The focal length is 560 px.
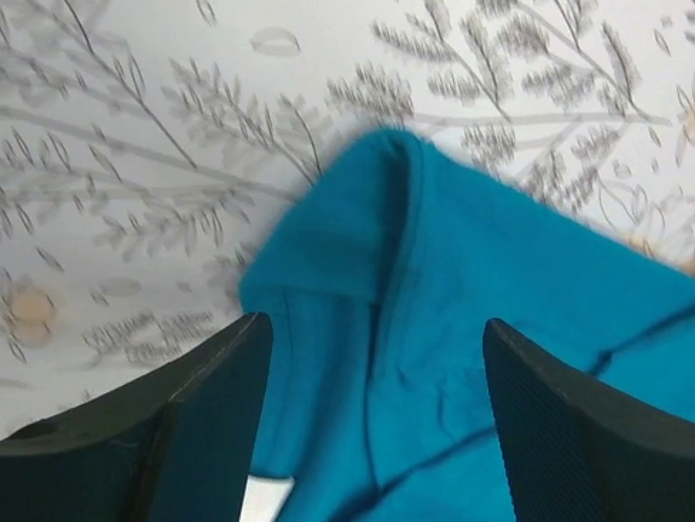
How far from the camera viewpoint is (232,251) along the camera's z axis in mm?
158

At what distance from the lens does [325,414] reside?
0.18 metres

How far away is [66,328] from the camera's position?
153mm

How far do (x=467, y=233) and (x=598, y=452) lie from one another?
0.352 ft

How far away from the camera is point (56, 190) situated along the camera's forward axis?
0.457ft

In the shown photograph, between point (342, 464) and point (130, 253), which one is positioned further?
point (342, 464)

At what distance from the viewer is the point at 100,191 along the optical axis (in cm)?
14.2

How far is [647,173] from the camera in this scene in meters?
0.19

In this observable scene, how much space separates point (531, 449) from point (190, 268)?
101 mm

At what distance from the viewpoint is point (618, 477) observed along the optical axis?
63 mm

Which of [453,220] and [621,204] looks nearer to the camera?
[453,220]

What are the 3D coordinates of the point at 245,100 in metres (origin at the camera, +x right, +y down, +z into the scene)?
(-0.026, -0.041, 0.144)

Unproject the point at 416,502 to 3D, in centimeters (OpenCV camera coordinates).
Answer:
(2.6, 9.1, 20.9)

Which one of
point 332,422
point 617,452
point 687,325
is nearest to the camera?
point 617,452

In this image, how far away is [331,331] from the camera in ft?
0.56

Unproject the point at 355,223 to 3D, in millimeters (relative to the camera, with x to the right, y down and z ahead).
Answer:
(2, -11, 157)

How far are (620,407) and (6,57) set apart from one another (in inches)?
5.58

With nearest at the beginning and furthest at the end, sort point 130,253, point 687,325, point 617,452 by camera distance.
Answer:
point 617,452
point 130,253
point 687,325

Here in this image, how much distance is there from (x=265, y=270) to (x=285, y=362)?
33 mm

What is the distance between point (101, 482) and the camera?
63 mm

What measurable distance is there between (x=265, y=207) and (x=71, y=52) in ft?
0.19

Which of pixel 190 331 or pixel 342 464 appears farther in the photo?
pixel 342 464

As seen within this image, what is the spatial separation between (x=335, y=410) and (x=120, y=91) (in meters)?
0.11
